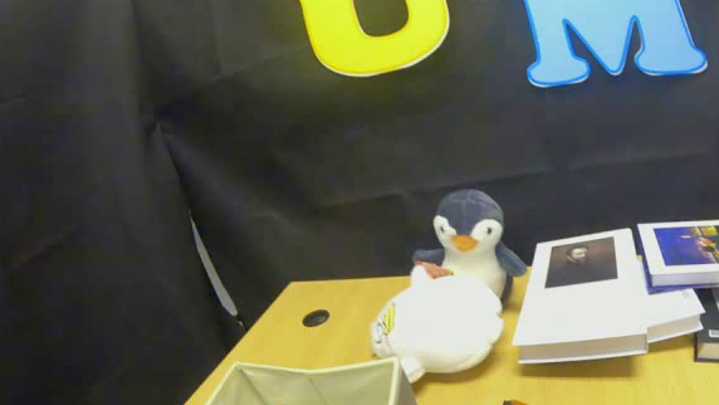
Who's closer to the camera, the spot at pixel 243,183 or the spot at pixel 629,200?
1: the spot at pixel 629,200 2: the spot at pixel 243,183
1: the spot at pixel 629,200
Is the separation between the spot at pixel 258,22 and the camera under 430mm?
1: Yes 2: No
2: No
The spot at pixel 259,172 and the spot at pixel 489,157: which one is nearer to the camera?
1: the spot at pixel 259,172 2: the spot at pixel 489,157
2: the spot at pixel 489,157
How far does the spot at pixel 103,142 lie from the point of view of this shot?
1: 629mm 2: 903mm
2: 903mm
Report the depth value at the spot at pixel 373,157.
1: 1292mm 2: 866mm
2: 866mm
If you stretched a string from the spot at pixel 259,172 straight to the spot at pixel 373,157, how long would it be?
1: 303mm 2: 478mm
1: 303mm
